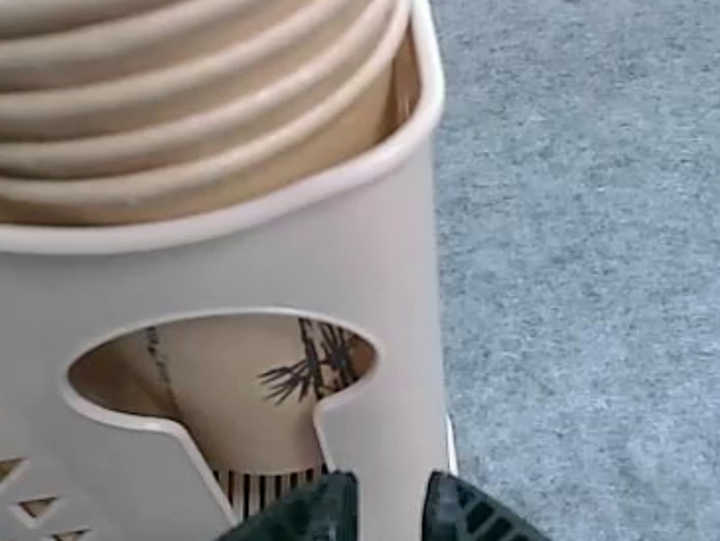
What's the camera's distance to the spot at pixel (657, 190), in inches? 13.5 inches
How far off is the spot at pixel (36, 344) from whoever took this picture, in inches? 5.3 inches
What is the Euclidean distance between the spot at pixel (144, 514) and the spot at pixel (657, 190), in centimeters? 24.1 centimeters
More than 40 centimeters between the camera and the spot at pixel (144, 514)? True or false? false
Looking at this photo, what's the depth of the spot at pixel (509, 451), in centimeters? 26.4 centimeters
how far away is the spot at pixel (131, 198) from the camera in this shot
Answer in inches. 4.5 inches
